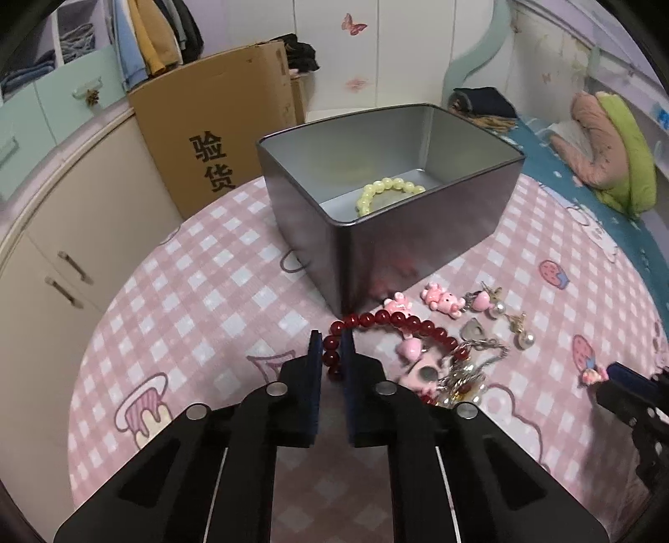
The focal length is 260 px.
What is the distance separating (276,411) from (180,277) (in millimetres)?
134

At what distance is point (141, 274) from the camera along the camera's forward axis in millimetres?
167

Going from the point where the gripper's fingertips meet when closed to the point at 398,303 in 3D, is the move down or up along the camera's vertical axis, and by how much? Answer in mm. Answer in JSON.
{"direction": "up", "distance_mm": 21}

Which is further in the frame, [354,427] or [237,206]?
[237,206]

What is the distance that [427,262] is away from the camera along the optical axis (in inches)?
5.23

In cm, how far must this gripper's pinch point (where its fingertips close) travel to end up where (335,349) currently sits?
0.7

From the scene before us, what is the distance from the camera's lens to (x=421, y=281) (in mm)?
147

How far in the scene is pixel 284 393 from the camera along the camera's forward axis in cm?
7.6

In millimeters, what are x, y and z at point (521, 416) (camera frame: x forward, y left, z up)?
(94, -101, -73)

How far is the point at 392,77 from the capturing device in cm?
101.9

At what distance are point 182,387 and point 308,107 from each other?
1.439 meters

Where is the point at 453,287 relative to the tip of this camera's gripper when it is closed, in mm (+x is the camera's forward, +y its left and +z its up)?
(13, -74, 29)

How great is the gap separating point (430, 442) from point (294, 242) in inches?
4.84

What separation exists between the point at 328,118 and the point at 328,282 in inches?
4.08

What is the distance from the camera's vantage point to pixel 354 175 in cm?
18.7

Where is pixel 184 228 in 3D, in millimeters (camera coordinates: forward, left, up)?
(193, 125, 43)

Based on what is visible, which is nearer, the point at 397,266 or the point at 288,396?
the point at 288,396

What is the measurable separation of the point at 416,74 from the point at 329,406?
4.939 ft

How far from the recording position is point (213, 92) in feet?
1.630

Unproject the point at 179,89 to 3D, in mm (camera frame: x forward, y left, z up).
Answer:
(467, 408, 510)

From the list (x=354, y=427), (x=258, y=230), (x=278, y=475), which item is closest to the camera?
(x=354, y=427)

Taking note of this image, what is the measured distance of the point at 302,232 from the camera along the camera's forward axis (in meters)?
0.120

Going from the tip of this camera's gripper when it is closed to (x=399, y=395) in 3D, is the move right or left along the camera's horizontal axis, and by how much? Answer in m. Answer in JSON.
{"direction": "right", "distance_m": 0.022}

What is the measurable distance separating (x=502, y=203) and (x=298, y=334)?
6.02 inches

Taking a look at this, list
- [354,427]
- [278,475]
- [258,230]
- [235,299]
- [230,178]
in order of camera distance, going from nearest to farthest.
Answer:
1. [354,427]
2. [278,475]
3. [235,299]
4. [258,230]
5. [230,178]

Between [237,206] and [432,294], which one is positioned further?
[237,206]

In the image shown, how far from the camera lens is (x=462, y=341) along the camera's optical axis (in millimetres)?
123
